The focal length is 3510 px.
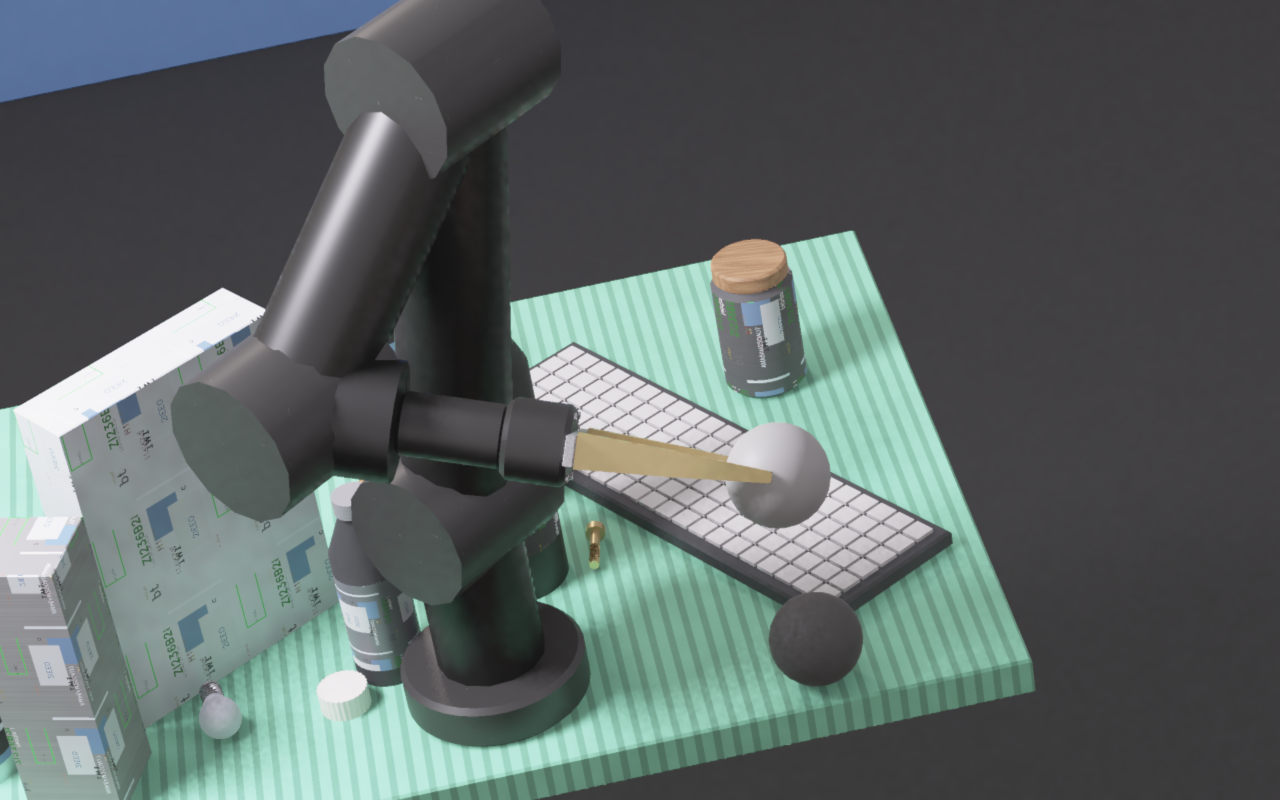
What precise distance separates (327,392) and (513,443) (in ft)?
0.394

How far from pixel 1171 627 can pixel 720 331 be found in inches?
38.70

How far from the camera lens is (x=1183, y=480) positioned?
3.793m

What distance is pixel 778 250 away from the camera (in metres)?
2.761

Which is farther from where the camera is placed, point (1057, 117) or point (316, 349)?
point (1057, 117)

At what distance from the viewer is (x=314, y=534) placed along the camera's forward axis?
2.616 meters

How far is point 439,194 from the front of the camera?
2189mm

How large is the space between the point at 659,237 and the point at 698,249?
0.063 metres

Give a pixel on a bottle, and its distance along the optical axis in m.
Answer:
(368, 601), 2.518 m

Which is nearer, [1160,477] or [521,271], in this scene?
[1160,477]

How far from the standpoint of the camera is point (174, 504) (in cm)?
251.1

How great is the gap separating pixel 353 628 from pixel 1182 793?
1.129 meters

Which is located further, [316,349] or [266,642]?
[266,642]

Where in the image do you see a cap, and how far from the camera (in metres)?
(344, 695), 2.532 metres

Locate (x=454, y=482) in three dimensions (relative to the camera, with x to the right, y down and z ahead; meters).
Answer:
(-0.126, 0.056, 2.382)

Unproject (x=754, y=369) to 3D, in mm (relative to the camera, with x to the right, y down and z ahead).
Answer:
(90, -24, 2777)

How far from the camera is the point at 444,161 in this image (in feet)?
7.087

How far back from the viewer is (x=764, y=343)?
2763mm

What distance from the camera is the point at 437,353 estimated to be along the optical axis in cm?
230.8
